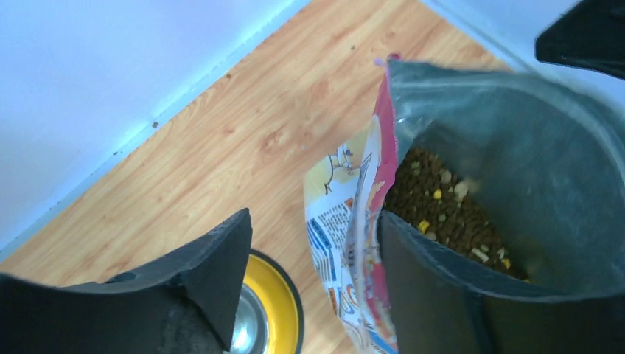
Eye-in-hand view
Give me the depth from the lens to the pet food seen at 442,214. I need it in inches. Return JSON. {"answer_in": 12.9}
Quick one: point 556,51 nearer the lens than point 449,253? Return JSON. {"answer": false}
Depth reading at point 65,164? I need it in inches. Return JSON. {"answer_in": 18.4}
